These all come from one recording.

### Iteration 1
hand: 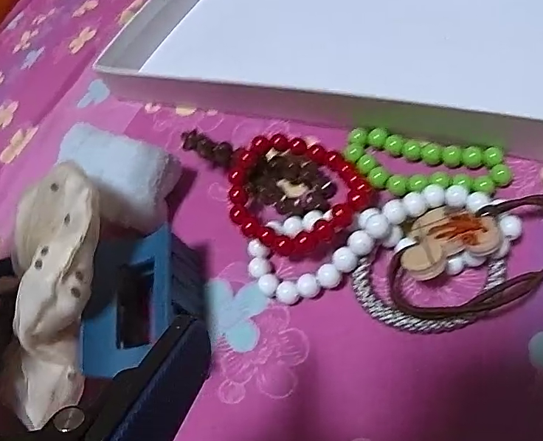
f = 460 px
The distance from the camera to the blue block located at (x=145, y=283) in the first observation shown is 20.2 cm.
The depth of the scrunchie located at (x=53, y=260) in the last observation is 17.0 cm.

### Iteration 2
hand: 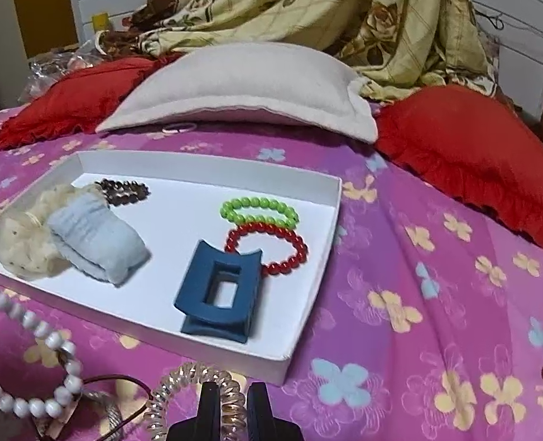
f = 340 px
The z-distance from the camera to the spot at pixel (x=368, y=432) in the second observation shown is 16.6 cm.
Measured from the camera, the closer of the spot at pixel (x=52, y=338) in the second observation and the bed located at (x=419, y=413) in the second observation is the spot at pixel (x=52, y=338) in the second observation.
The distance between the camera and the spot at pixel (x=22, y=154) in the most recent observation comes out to 51.8 cm.
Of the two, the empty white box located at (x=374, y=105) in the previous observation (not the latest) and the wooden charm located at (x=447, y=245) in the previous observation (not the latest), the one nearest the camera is the wooden charm.
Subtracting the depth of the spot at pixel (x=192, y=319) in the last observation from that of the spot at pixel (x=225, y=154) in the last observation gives 22.8 cm.
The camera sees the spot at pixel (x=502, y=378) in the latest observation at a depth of 19.4 cm.
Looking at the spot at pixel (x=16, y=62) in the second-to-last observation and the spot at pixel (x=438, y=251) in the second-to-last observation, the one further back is the spot at pixel (x=16, y=62) in the second-to-last observation.
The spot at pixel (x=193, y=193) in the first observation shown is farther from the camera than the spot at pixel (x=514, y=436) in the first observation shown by 11.1 cm.
